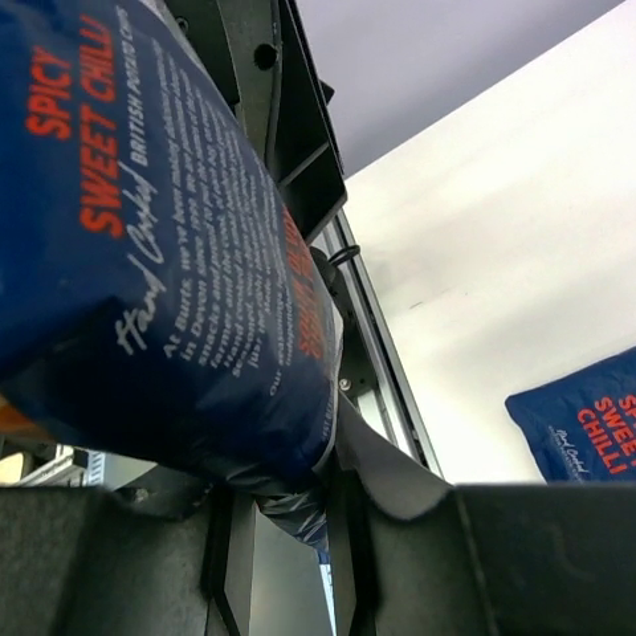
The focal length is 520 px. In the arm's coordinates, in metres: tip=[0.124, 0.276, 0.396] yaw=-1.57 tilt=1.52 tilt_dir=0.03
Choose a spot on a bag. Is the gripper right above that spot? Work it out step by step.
Bag: pixel (631, 418)
Where the gripper would land: (548, 591)
Gap right in the picture: about 0.101 m
Gap up in the picture: about 0.113 m
Picture right, in the arm's axes = (cos(yaw), sin(yaw)) = (cos(-1.57), sin(-1.57)) = (0.001, -1.000)
Picture up, in the arm's axes = (-sin(yaw), cos(yaw)) = (1.000, 0.001)
Move = gap right * picture right + gap up * picture up = 0.101 * (0.001, -1.000) + 0.113 * (1.000, 0.001) = (0.113, -0.101) m
New position = tip + move = (0.124, 0.276) + (0.113, -0.101) = (0.237, 0.175) m
Distance to move = sqrt(0.113^2 + (-0.101)^2) = 0.152 m
Lined up (within 0.02 m)? 0.152 >= 0.02, so no
